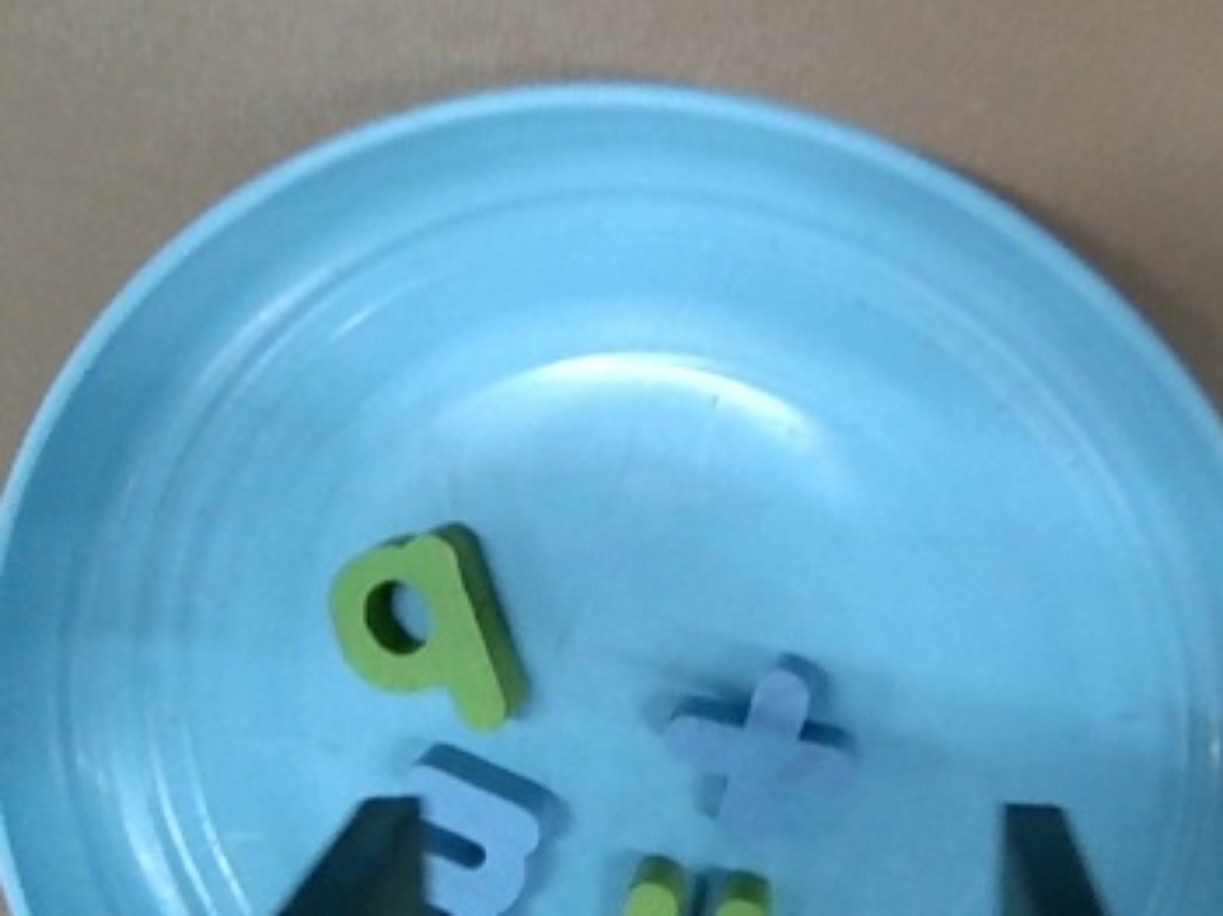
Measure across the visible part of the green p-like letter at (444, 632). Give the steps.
Physical size ≈ 2.5 cm
Opposite edges: (351, 666), (502, 612)
Size in pixels = √((502 - 351)² + (666 - 612)²) = 160 px
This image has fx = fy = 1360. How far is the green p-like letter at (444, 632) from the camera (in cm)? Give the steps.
Depth = focal length · physical size / size in pixels = 1360 · 2.5 / 160 = 21.2 cm
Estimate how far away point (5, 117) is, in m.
0.213
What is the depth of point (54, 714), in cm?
20.7
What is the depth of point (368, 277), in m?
0.197
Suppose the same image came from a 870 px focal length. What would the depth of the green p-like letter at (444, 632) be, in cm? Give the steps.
Depth = focal length · physical size / size in pixels = 870 · 2.5 / 160 = 13.6 cm
